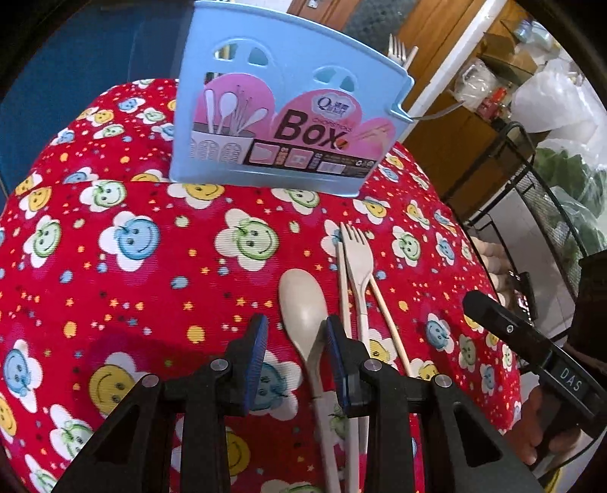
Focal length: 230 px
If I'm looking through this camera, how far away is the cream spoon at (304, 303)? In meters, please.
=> Its depth is about 0.132 meters.
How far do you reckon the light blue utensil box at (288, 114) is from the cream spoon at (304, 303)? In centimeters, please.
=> My estimate is 11.9 centimeters.
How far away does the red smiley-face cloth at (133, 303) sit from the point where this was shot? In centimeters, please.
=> Its depth is about 9.9 centimeters.
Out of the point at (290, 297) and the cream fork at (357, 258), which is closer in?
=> The point at (290, 297) is the nearer one.
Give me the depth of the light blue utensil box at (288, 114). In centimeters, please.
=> Roughly 12.9 centimeters.
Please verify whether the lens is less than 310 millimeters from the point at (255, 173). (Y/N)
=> Y
